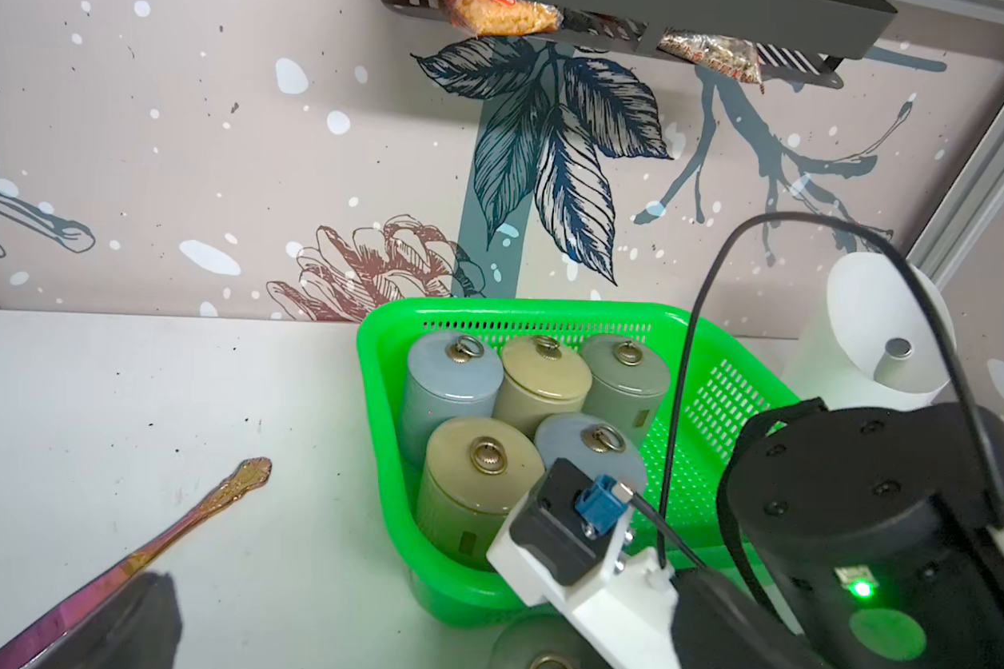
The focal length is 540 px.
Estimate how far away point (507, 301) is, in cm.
52.0
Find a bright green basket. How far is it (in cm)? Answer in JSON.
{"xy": [735, 388], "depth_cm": 51.0}
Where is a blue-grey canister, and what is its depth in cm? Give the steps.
Pixel: (452, 365)
Edges: (404, 395), (493, 406)
Size in the image = sqrt((493 - 404)**2 + (406 - 395)**2) = 90 px
True size ~ 7.1 cm
Depth = focal length * true size / size in the image = 540 * 7.1 / 90 = 42.6 cm
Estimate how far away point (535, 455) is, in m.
0.37
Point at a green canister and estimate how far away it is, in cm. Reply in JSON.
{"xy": [627, 392], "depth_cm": 45.6}
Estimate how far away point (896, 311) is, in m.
0.53
